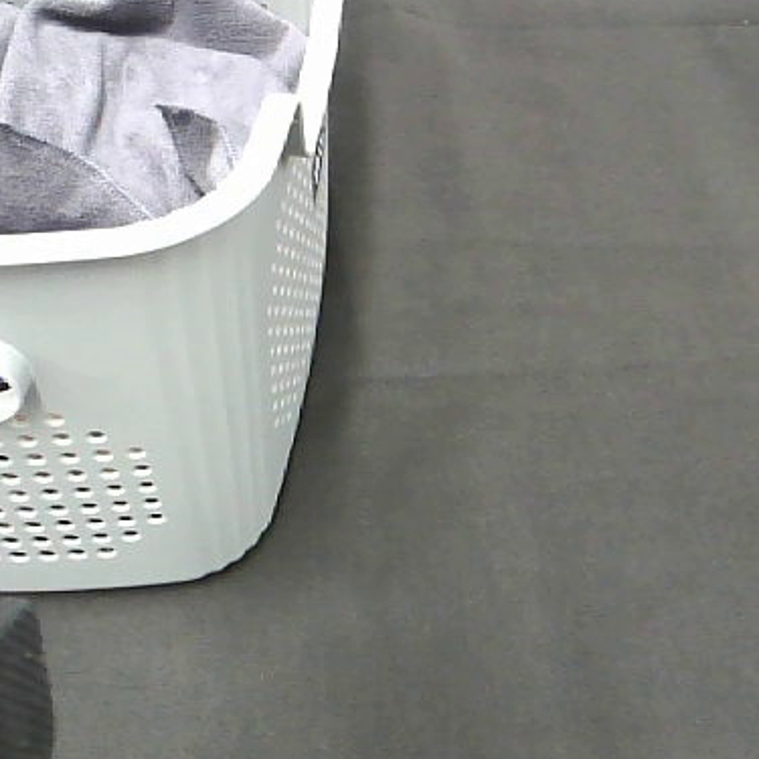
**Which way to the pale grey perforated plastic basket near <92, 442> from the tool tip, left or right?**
left

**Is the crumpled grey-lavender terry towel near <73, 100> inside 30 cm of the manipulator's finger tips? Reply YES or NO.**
NO

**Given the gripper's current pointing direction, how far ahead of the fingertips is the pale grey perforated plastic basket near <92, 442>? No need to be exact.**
0.19 m

